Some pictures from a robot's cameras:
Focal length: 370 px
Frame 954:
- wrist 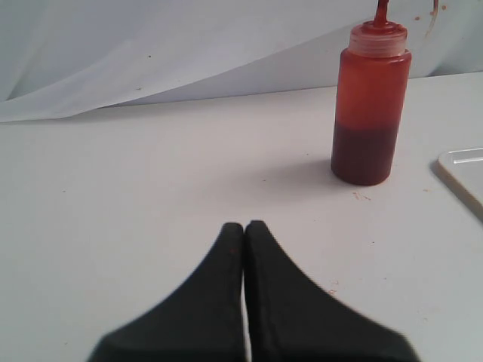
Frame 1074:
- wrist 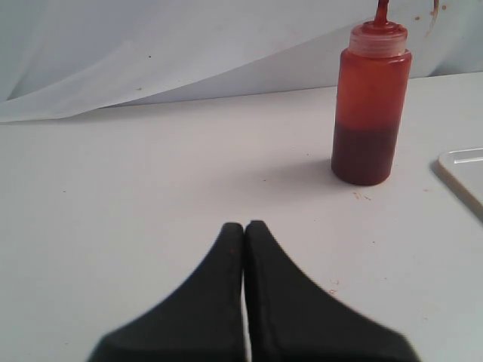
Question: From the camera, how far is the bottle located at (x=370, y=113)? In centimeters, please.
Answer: 40.6

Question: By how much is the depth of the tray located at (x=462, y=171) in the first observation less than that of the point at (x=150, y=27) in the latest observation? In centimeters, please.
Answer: 14.2

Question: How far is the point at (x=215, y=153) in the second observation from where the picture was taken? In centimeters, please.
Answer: 53.7

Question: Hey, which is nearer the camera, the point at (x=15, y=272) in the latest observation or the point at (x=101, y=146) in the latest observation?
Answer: point at (x=15, y=272) in the latest observation

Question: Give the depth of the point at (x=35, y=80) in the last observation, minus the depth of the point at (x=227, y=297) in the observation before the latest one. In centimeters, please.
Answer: 56.3

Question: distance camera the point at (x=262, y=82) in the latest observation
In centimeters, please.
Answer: 69.9

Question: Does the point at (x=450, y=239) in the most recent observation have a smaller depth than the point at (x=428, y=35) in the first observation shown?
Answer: Yes

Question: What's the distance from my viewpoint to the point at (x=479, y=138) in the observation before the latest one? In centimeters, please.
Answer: 52.2

